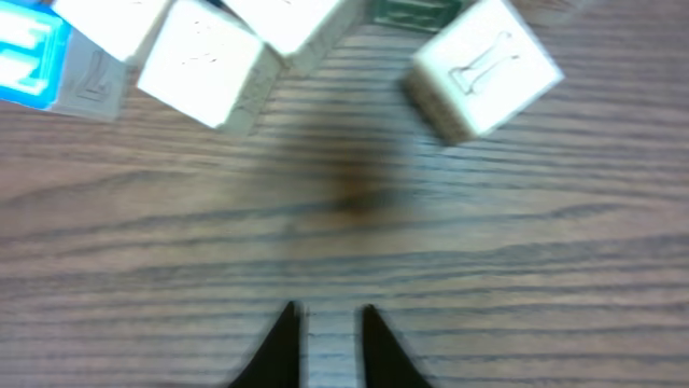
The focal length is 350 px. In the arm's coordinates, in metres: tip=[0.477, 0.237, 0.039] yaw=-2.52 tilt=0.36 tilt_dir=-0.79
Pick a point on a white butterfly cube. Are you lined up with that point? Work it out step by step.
White butterfly cube: at (211, 69)
Where the gripper would land: (348, 274)
Gap right in the image ≈ -0.040 m
Gap up in the image ≈ 0.071 m
Image right, in the arm's axes = (cos(yaw), sin(yaw)) = (cos(-2.52), sin(-2.52)) = (-0.813, -0.582)
Image up, in the arm's axes = (-sin(yaw), cos(yaw)) = (0.582, -0.813)
Move = gap right × image right + gap up × image up = -0.040 × (-0.813, -0.582) + 0.071 × (0.582, -0.813) = (0.074, -0.034) m
Goal = tip + move = (0.477, 0.237) + (0.074, -0.034) = (0.551, 0.203) m
Length of the move = √(0.074² + (-0.034)²) = 0.081 m
Lined up (within 0.02 m)? 0.081 ≥ 0.02, so no
